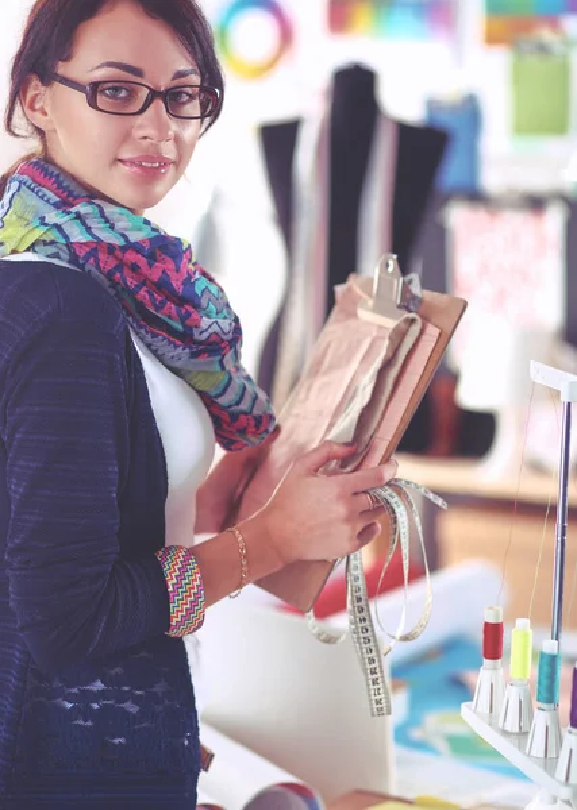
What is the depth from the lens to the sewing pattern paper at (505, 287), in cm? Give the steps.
Edges: (459, 200), (459, 365)
True span parallel to the image plane ≈ 35.4 cm
Span in pixels = 365 − 200 = 165 px
Focal length ≈ 2920 px
Distance = focal length × true span ÷ span in pixels = 2920 × 35.4 ÷ 165 = 626.5 cm
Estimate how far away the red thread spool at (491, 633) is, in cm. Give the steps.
Edges: (493, 607), (491, 660)
True span parallel to the image plane ≈ 4.5 cm
Span in pixels = √((493 − 491)² + (660 − 607)²) = 53 px
Distance = focal length × true span ÷ span in pixels = 2920 × 4.5 ÷ 53 = 247.9 cm
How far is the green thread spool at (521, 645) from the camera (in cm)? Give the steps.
Edges: (522, 618), (520, 680)
True span parallel to the image plane ≈ 5.2 cm
Span in pixels = √((522 − 520)² + (680 − 618)²) = 62 px
Distance = focal length × true span ÷ span in pixels = 2920 × 5.2 ÷ 62 = 244.9 cm
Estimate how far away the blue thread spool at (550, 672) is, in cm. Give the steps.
Edges: (550, 639), (547, 705)
True span parallel to the image plane ≈ 5.4 cm
Span in pixels = √((550 − 547)² + (705 − 639)²) = 66 px
Distance = focal length × true span ÷ span in pixels = 2920 × 5.4 ÷ 66 = 238.9 cm
